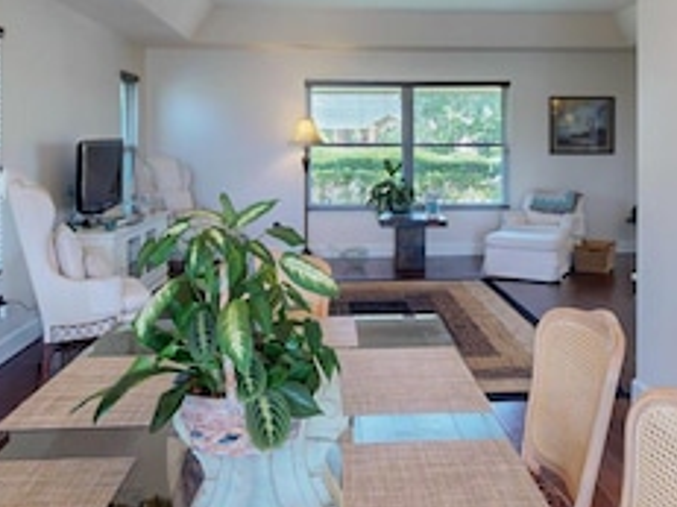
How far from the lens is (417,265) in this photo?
7.76 m

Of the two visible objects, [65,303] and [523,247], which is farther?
[523,247]

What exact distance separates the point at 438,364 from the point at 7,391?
3.05 meters

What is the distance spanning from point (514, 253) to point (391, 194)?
153 centimetres

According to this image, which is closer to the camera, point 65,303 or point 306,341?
point 306,341

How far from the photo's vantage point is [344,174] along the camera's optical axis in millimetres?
8495

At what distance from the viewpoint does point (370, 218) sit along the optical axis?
8.57 m

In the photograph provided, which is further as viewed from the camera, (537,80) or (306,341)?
(537,80)

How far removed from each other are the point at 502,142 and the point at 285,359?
7.49 m

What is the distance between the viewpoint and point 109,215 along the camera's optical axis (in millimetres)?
6031

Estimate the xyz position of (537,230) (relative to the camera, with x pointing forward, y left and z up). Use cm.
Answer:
(734, -194, 26)

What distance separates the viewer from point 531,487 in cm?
133

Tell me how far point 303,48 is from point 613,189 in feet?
12.6

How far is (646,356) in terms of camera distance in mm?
3562

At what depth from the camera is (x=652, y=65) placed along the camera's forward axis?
334cm

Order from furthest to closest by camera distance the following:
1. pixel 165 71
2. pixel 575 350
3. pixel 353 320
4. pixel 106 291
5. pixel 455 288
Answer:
pixel 165 71
pixel 455 288
pixel 106 291
pixel 353 320
pixel 575 350

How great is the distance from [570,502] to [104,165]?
15.9 ft

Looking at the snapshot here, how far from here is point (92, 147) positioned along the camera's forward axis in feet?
18.4

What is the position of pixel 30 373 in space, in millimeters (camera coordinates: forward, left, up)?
(4553, 1714, -639)

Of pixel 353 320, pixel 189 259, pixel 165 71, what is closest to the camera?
pixel 189 259

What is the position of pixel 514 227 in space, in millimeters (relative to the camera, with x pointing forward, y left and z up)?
(7651, -1780, 297)

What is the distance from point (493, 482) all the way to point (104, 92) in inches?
234

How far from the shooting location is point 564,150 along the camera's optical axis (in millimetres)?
8434
